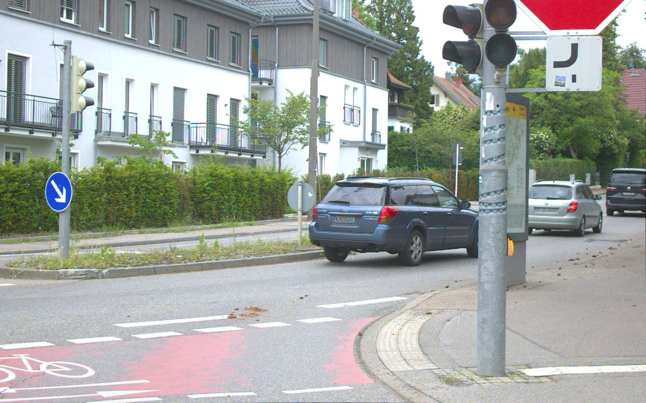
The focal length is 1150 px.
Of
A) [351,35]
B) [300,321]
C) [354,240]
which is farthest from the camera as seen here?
[351,35]

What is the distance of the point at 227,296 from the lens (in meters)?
14.8

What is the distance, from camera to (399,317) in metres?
13.0

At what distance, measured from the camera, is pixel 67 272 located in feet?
54.5

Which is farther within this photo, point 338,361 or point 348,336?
point 348,336

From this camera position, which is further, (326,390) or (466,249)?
(466,249)

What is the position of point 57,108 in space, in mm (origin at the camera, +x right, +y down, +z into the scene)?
(-9113, -3070, 39843)

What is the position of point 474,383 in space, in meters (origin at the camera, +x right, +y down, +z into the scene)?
(1.18, 1.42, 8.86)

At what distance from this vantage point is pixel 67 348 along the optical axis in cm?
1030

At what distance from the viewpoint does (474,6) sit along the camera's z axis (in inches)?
355

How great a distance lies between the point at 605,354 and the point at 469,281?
7172 millimetres

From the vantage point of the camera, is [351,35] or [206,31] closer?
[206,31]

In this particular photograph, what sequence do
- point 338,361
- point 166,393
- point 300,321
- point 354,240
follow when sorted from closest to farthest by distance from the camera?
point 166,393
point 338,361
point 300,321
point 354,240

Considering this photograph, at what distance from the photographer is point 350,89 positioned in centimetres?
6292

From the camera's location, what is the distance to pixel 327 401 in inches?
318

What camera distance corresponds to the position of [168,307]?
13470mm

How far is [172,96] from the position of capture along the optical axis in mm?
46963

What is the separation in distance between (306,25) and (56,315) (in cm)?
4780

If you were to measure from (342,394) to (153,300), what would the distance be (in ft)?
20.3

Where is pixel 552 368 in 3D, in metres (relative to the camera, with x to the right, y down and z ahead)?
(1.87, 1.37, 9.30)

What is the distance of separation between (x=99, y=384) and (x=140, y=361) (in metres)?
1.01

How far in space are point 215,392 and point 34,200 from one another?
23.0m

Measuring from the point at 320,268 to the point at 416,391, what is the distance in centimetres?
1085
